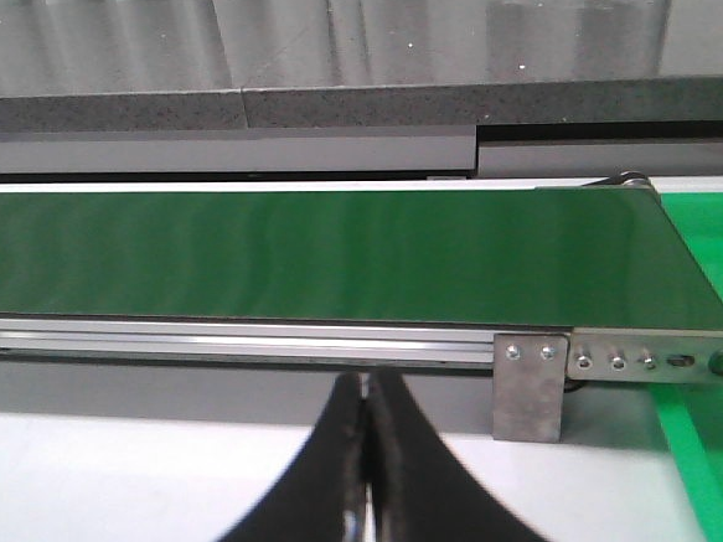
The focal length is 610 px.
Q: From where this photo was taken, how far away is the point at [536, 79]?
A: 538 mm
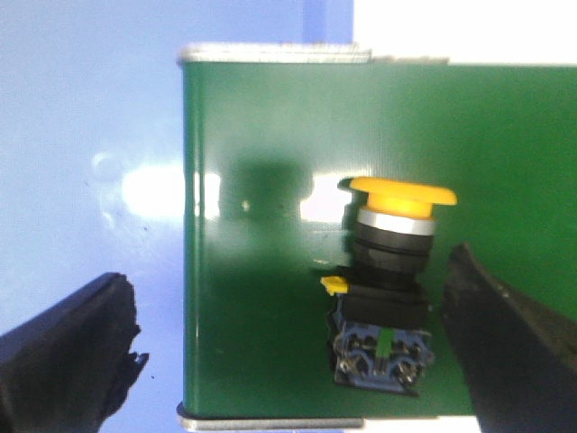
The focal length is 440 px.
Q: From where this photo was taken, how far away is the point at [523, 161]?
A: 180 mm
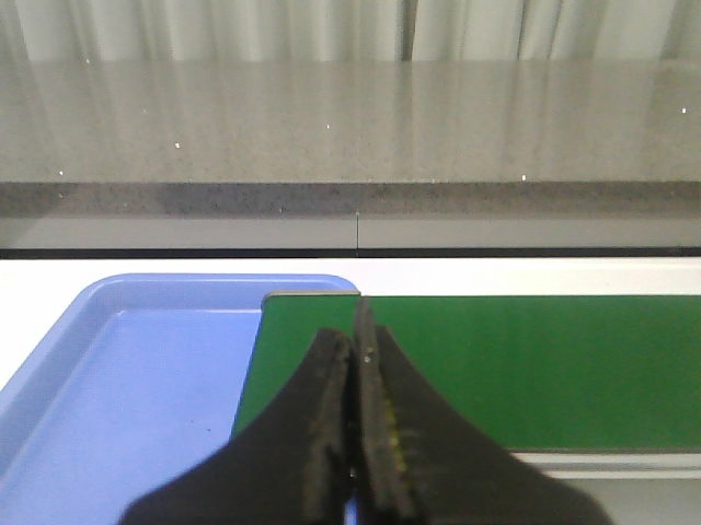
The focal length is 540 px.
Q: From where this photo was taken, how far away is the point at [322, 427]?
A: 73 mm
